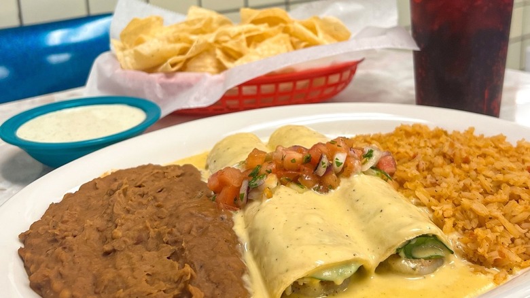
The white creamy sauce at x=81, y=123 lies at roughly 0.560 metres from the camera.
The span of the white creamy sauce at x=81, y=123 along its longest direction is 0.089 metres.
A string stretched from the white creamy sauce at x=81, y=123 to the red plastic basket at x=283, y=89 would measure 0.144 metres.
